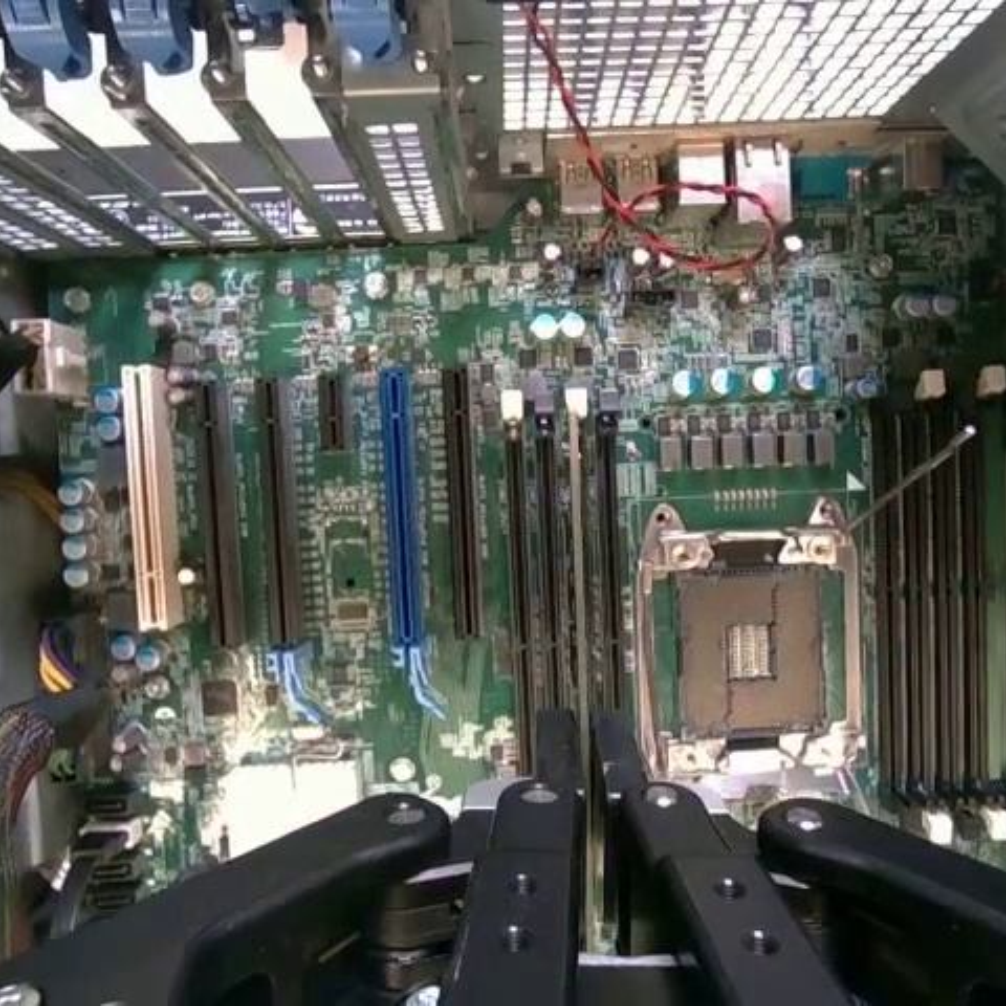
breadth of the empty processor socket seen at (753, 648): 5 centimeters.
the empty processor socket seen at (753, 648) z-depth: 28 centimeters.
